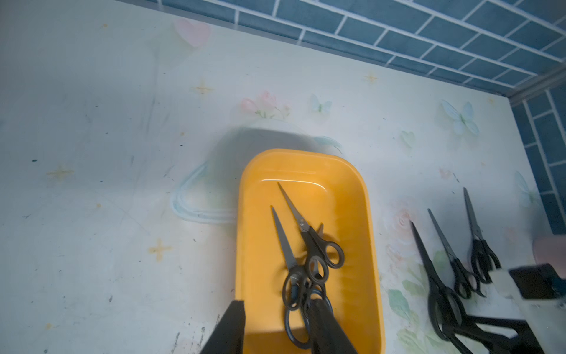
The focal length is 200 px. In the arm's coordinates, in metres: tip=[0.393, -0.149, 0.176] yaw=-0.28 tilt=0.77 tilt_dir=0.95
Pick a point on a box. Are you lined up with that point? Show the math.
Box: pixel (306, 162)
Spot straight below the gripper: (237, 263)
Offset right in the image ≈ 0.077 m
Offset up in the image ≈ 0.117 m
Image right, in the arm's axes = (cos(yaw), sin(yaw)) = (cos(-0.28), sin(-0.28)) = (0.961, -0.276)
Image up, in the arm's axes = (-sin(yaw), cos(yaw)) = (0.276, 0.961)
Move = offset right · image right + offset up · image up = 0.077 · (0.961, -0.276) + 0.117 · (0.276, 0.961) = (0.106, 0.091) m
Target = tip + move = (0.393, -0.149) + (0.106, 0.091) = (0.499, -0.058) m
Length of the move = √(0.106² + 0.091²) = 0.140 m
Lined up (within 0.02 m)? 0.140 ≥ 0.02, so no
